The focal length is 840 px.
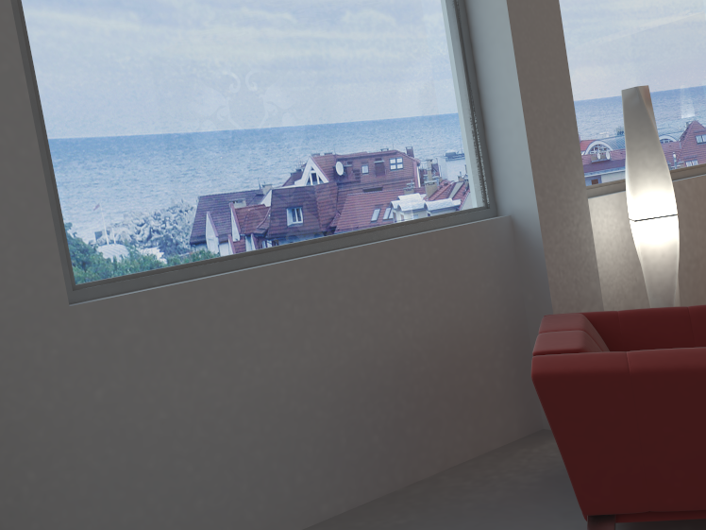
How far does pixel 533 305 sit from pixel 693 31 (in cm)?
258

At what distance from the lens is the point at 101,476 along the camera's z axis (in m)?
3.28

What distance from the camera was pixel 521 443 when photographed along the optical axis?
14.6 ft

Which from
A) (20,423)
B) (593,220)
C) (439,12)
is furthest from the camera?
(593,220)

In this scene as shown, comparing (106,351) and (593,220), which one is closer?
(106,351)

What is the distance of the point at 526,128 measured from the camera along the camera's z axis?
4359 mm

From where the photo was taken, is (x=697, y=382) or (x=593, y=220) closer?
(x=697, y=382)

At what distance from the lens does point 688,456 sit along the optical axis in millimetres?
2967

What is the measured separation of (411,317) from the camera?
4.16 m

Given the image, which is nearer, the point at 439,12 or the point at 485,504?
the point at 485,504

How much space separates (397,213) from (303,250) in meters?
0.61

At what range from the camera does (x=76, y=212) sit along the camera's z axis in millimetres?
3386

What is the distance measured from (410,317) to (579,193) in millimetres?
1236

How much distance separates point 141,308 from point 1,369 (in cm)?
57

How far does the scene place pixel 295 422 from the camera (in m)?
3.78

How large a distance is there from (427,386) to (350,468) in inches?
22.8

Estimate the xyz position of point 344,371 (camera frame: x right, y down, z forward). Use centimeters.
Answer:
(-4, 50, 393)

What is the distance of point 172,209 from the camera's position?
3.61 metres

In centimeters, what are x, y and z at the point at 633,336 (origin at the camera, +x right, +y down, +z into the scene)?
(128, 33, 382)

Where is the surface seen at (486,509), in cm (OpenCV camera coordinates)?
(58, 107, 366)

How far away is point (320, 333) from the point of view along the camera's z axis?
3861mm

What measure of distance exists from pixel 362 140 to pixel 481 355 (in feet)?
4.23

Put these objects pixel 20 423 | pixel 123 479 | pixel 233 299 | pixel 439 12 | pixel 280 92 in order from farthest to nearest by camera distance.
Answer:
pixel 439 12 > pixel 280 92 > pixel 233 299 > pixel 123 479 > pixel 20 423
